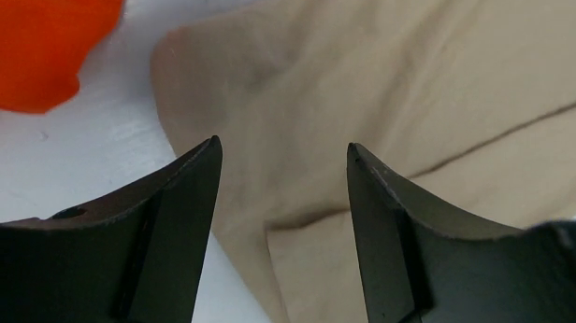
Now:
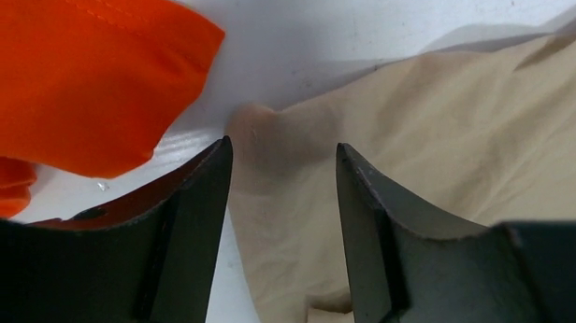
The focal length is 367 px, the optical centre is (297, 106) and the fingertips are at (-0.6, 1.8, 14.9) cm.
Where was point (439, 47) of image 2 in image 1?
out of view
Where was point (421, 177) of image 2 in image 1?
[347, 89]
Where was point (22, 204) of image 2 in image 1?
out of view
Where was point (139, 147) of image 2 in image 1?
[63, 77]
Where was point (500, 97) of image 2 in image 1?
[400, 4]
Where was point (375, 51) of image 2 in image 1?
out of view
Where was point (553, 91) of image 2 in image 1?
out of view
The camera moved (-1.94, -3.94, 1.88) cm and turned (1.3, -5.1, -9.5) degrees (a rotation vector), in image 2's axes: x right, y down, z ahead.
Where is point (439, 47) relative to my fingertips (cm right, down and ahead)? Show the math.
Match in image 1: out of view, so can't triangulate
Depth by eye: about 18.6 cm
Right of the camera = (x - centre x) * depth / focal length = (439 - 297) * 18.6 / 367 = 7.2 cm
Down from the camera = (y - centre y) * depth / focal length = (47 - 106) * 18.6 / 367 = -3.0 cm
Offset = (right, down, depth) - fingertips = (7.2, -3.0, 18.6) - (-0.6, 1.8, 14.9) = (7.8, -4.8, 3.7) cm
Between the fingers? no
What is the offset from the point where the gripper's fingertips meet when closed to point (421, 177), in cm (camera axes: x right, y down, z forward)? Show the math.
Match in image 1: (347, 89)
Lens distortion: small
Corrected for the turn = (347, 89) rotated by (-1.3, 5.1, 9.5) degrees = (382, 108)
Parallax in y = 108 - 177 = -69 px
Pixels from centre = 108 - 106 = 2 px
Depth = (focal length * move down - pixels from centre * move ahead) / parallax = (367 * (-3.94) - 2 * 1.88) / (-69) = (-1445.98 - 3.76) / (-69) = -1449.74 / (-69) = 21.0 cm
Right of the camera = (x - centre x) * depth / focal length = (421 - 297) * 21.0 / 367 = 7.1 cm
Down from the camera = (y - centre y) * depth / focal length = (177 - 106) * 21.0 / 367 = 4.1 cm
Offset = (right, down, depth) - fingertips = (7.1, 4.1, 21.0) - (-0.6, 1.8, 14.9) = (7.7, 2.3, 6.1) cm
Between the fingers? no
